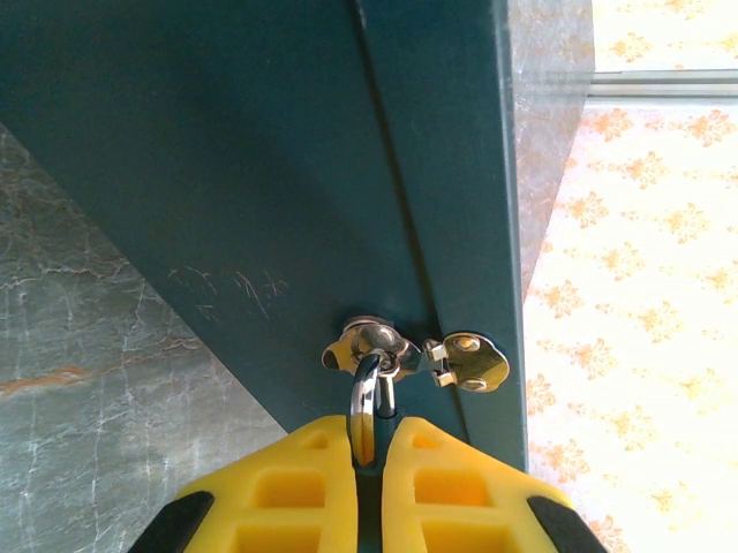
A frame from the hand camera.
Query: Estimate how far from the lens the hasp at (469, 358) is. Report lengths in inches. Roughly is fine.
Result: 4 inches.
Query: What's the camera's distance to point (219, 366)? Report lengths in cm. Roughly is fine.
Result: 18 centimetres.
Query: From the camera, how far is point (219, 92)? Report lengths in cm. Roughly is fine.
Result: 7 centimetres.
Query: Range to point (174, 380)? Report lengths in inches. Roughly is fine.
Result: 6 inches.
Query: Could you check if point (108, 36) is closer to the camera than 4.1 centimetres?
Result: Nope.
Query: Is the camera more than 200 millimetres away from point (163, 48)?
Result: Nope.
